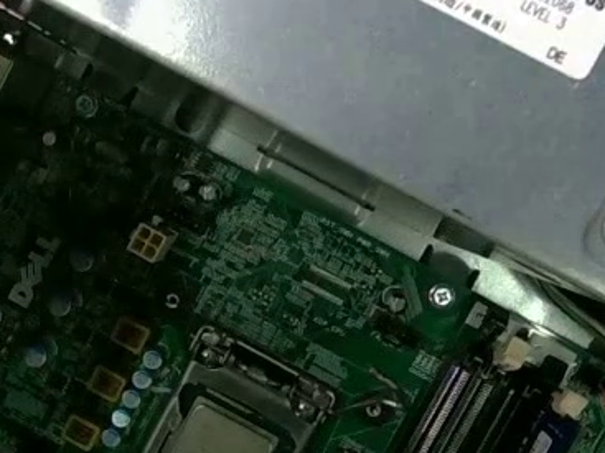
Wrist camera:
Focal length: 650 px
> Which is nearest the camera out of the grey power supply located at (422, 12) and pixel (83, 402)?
The grey power supply located at (422, 12)
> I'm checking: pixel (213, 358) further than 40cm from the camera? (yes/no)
No
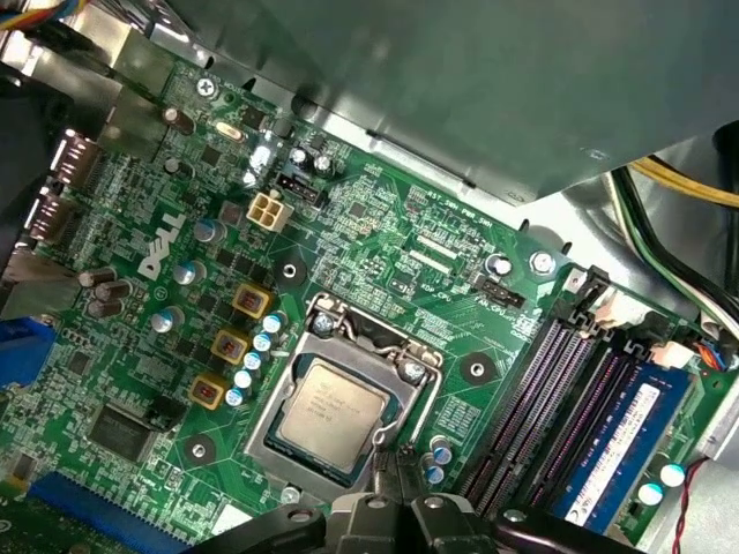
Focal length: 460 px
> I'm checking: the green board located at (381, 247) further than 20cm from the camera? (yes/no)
No
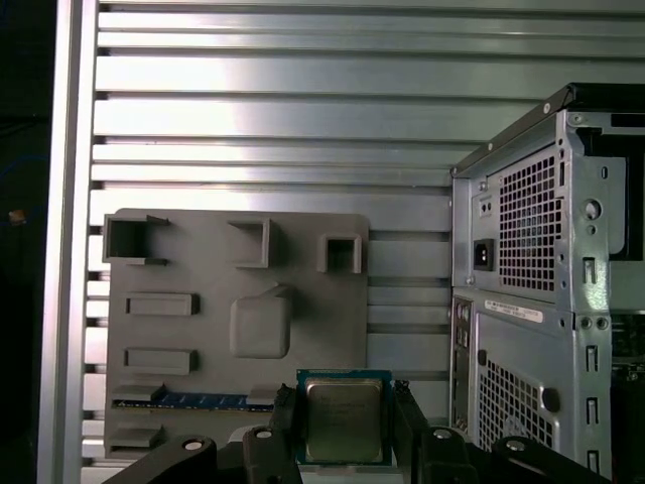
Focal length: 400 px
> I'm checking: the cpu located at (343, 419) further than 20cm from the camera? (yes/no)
No
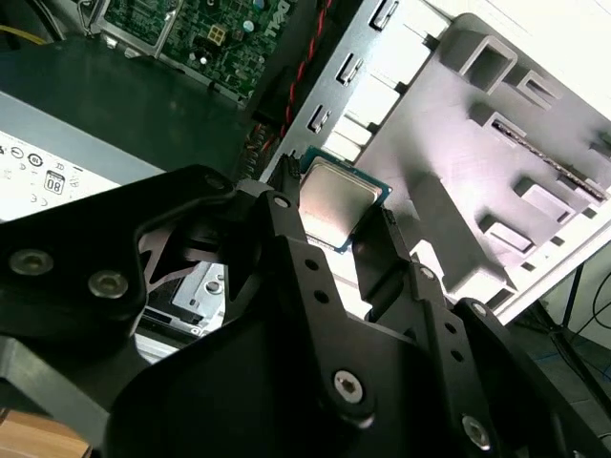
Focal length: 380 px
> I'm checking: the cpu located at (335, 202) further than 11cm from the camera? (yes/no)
Yes
